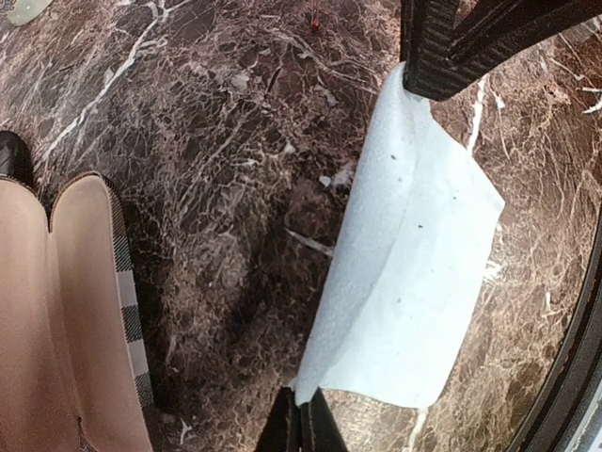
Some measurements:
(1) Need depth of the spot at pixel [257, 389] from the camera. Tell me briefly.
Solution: Its depth is about 148mm.
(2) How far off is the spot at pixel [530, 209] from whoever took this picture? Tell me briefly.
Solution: 152mm or so.
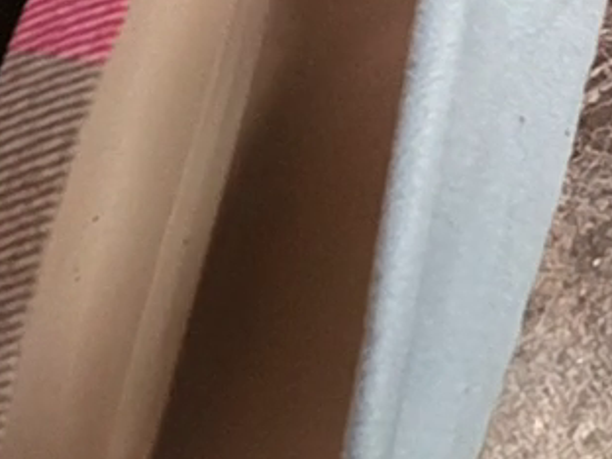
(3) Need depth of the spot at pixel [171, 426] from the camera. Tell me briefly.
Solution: Its depth is about 128mm.
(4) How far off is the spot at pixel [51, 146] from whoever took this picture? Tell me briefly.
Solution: 63mm or so.
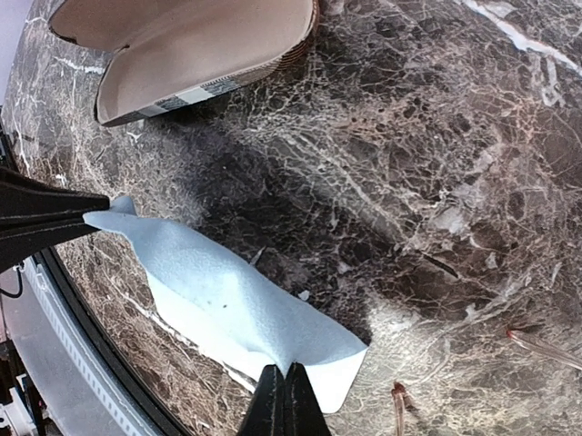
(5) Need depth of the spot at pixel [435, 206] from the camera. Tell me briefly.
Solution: Its depth is about 116mm.
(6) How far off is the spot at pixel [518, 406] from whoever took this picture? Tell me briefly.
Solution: 100mm or so.
